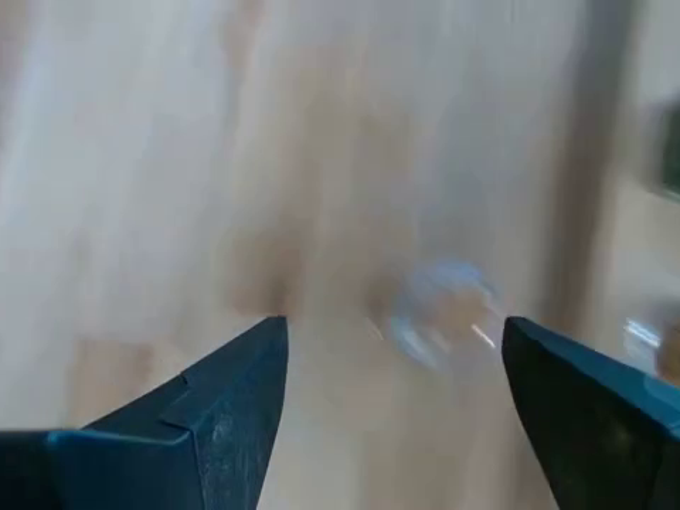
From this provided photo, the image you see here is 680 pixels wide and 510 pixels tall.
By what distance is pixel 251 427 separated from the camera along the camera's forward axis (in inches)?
3.14

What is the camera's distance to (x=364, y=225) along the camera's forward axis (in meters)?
0.208

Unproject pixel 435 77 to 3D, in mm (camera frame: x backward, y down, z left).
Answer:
(-213, -83, -45)

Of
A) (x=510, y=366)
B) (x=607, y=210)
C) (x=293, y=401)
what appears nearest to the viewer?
(x=510, y=366)

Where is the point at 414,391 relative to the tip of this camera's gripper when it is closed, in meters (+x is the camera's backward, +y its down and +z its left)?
(-0.103, 0.045, -0.021)

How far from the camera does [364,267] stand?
20.8 cm

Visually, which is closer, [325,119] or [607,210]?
[607,210]

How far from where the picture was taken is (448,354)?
21.4 cm

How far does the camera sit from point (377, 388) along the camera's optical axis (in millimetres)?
209

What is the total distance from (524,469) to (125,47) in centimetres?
26.5

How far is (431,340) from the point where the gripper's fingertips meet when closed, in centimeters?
11.0

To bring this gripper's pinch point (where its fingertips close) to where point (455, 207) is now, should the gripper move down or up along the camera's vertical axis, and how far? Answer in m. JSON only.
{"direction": "up", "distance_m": 0.041}

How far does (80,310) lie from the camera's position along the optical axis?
19.2cm

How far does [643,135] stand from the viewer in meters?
0.179

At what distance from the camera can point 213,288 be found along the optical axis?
199 millimetres

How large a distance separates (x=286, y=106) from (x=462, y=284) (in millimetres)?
114

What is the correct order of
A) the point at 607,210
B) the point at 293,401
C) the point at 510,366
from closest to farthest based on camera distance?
the point at 510,366, the point at 607,210, the point at 293,401

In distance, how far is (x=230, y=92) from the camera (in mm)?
200

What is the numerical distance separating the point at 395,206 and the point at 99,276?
131 mm

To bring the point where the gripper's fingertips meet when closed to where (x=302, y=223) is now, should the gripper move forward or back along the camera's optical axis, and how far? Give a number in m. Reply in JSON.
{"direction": "forward", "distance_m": 0.096}

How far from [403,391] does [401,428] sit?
17 millimetres

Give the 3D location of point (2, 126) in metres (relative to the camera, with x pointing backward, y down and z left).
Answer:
(-0.188, -0.052, 0.136)

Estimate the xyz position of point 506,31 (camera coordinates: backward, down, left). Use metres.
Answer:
(-0.218, -0.108, -0.080)

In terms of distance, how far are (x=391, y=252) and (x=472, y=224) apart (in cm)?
4.2

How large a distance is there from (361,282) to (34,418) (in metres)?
0.147

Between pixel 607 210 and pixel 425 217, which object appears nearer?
pixel 607 210
